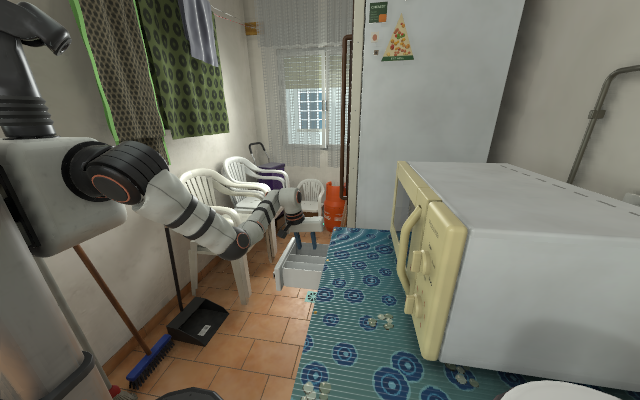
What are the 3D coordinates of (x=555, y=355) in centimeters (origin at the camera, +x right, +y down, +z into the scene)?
(35.9, 23.7, 35.0)

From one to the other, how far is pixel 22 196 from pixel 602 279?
84.4 cm

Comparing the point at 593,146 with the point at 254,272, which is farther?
the point at 254,272

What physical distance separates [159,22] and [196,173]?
0.912 meters

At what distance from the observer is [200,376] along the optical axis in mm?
1221

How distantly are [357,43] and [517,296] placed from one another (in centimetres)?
99.6

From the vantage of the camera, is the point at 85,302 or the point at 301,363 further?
the point at 85,302

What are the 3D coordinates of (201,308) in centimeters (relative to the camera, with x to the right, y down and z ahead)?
(-85.3, 78.1, 164.9)

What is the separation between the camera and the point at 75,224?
1.353 ft

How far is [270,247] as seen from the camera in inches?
82.47

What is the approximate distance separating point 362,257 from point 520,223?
448mm

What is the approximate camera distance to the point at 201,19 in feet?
4.715

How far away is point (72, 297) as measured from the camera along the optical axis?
106.4cm

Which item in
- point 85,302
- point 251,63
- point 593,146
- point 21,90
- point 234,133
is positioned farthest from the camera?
point 251,63

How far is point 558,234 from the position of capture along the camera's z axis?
0.291m

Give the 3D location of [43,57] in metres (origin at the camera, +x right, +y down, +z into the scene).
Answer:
(-1.122, -0.578, 0.930)

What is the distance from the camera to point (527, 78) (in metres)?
0.902

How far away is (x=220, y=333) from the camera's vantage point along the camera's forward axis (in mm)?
1463

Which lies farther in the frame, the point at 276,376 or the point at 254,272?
the point at 254,272

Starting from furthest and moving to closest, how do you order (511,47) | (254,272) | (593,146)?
1. (254,272)
2. (511,47)
3. (593,146)

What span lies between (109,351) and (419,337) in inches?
65.15

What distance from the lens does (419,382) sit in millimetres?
379

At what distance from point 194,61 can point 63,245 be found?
1.525 m
